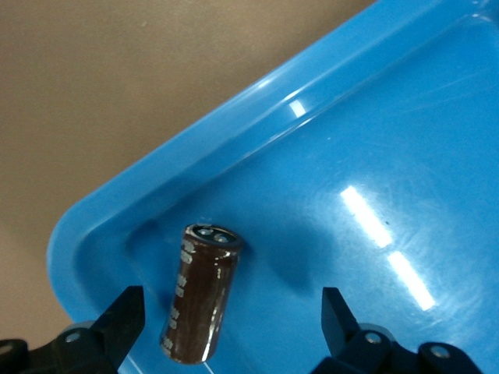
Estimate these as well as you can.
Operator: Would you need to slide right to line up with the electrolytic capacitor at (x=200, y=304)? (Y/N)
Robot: N
